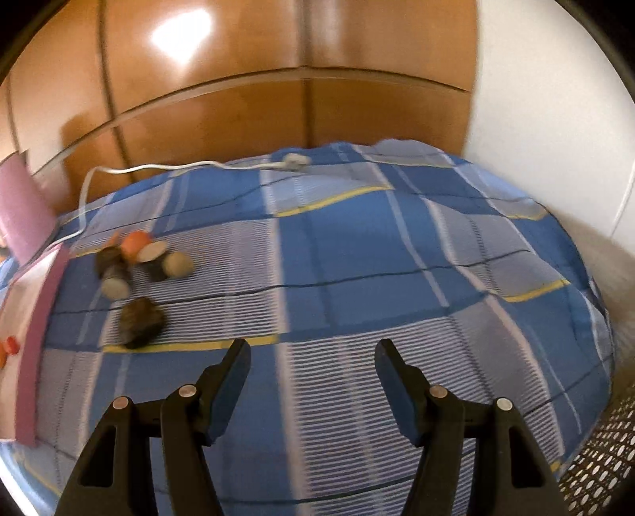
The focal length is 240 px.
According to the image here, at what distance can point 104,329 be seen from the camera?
160 mm

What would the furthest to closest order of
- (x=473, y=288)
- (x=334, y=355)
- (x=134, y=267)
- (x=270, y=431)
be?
1. (x=134, y=267)
2. (x=473, y=288)
3. (x=334, y=355)
4. (x=270, y=431)

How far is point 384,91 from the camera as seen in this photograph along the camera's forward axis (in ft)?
1.143

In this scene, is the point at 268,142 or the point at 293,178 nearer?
the point at 293,178

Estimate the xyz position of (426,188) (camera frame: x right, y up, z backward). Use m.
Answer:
(0.162, 0.124, -0.303)

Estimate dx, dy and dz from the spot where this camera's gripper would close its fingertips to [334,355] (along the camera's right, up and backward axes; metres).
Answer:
(0.013, -0.014, -0.020)

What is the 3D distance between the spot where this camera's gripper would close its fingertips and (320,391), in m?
0.031

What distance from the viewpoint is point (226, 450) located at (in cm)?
10.5

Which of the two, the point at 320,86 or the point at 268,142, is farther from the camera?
the point at 268,142

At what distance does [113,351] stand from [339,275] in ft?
0.668

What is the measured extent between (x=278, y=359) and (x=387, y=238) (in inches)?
5.98

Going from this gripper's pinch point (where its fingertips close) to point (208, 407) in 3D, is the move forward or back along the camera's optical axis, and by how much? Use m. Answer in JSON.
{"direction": "back", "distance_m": 0.064}

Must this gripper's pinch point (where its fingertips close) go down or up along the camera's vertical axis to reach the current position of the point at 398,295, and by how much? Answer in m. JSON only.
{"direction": "up", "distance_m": 0.021}

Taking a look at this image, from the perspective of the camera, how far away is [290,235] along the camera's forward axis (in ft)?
0.768

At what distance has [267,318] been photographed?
0.170 meters

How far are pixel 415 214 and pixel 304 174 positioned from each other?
0.434ft

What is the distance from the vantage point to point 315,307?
176 mm

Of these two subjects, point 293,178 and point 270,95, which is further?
point 270,95

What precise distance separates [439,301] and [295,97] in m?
0.398

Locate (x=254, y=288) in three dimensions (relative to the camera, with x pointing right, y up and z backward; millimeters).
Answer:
(-45, -9, -190)

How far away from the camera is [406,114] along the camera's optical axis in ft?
1.261

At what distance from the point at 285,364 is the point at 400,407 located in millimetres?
86

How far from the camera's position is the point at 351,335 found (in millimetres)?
159

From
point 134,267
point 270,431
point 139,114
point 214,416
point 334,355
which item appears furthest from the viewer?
point 139,114

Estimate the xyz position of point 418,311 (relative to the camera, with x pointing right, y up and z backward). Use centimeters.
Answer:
(8.0, -2.6, -16.9)

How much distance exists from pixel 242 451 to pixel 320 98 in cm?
48.5

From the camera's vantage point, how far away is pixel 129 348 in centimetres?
14.8
